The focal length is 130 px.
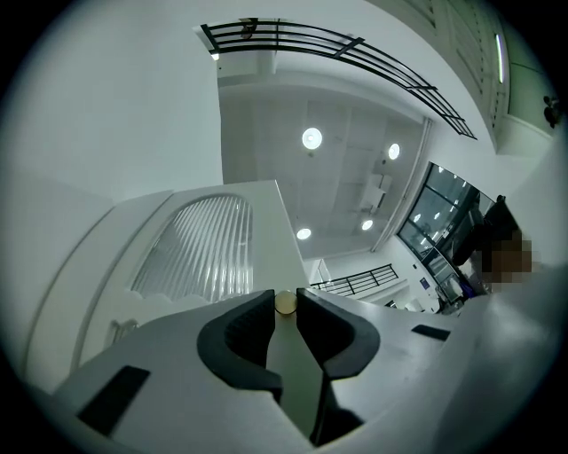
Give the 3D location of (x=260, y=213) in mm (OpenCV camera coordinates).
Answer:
(-36, -18, 198)

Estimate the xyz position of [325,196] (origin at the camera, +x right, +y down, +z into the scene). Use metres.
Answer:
(1.782, -1.278, 5.645)

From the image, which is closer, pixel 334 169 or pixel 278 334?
pixel 278 334

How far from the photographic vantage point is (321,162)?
15.878 feet

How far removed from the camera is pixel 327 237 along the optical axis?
269.79 inches

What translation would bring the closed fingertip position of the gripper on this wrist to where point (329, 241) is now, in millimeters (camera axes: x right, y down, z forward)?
(2438, 820, 6898)

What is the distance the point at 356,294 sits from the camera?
16.174ft

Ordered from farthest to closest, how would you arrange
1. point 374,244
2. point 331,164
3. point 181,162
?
point 374,244
point 331,164
point 181,162

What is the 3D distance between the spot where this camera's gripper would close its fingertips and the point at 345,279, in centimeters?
681.0

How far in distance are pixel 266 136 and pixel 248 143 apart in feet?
2.320

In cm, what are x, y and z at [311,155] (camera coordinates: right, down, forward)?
(100.4, -265.1, 467.8)

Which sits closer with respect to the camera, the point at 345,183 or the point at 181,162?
the point at 181,162

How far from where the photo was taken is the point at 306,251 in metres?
7.099

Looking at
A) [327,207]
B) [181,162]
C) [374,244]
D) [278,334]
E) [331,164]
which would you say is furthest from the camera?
[374,244]

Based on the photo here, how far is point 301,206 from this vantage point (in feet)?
19.171

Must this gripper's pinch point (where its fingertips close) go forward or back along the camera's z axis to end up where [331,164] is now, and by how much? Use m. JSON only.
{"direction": "forward", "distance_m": 4.783}

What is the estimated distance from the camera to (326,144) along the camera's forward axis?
4.466m

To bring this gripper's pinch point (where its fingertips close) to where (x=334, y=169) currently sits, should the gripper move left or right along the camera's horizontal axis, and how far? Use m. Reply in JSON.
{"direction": "right", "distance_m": 1.999}

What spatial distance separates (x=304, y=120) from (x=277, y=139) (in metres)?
1.201

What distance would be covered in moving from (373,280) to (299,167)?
5.977 m

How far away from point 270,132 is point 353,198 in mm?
4474

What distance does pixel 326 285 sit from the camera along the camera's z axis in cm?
591.7

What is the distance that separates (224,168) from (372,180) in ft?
19.990

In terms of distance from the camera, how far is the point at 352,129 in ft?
13.546

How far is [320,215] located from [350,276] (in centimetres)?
321.4

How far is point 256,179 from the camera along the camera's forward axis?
16.633 ft

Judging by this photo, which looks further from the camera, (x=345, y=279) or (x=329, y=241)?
(x=329, y=241)
